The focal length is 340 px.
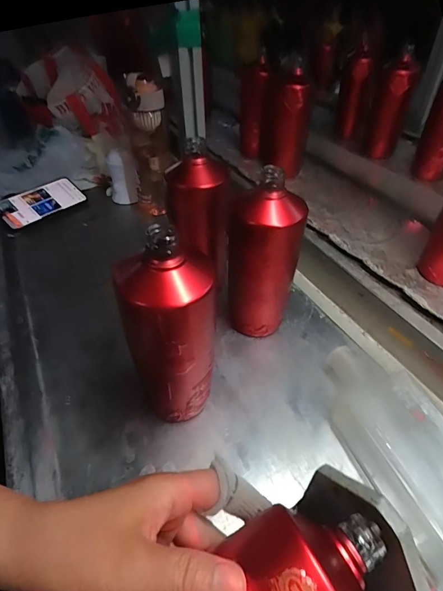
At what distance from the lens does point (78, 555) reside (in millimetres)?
173

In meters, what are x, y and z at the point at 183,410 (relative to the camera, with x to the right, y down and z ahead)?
(-0.040, 0.120, 0.359)

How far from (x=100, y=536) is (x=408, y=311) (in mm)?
433

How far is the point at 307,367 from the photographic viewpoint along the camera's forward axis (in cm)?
44.1

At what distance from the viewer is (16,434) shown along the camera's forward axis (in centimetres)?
36.2

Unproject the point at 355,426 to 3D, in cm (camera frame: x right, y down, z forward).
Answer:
(13.7, 13.4, 35.1)

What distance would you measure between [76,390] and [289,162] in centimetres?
66.3

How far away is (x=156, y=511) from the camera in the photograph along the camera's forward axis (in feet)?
0.656

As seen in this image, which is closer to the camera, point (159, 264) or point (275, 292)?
point (159, 264)

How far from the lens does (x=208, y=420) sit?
383 millimetres

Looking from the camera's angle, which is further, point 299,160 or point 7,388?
point 299,160

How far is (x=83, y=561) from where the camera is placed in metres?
0.171

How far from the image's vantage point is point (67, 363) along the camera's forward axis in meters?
0.428

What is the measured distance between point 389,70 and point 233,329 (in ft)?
2.528

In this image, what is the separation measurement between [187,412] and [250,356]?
121mm

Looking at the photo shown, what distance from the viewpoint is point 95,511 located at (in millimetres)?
195

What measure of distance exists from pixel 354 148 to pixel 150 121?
0.548m

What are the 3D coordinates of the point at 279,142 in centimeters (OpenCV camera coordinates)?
(13.0, -34.1, 77.1)

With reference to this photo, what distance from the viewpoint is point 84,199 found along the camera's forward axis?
0.773 meters

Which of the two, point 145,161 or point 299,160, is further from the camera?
point 299,160

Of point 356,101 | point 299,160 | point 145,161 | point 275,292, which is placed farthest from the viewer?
point 356,101

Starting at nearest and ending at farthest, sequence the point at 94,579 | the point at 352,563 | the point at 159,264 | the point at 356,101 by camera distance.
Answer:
the point at 94,579 → the point at 352,563 → the point at 159,264 → the point at 356,101

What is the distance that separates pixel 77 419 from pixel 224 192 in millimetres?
321
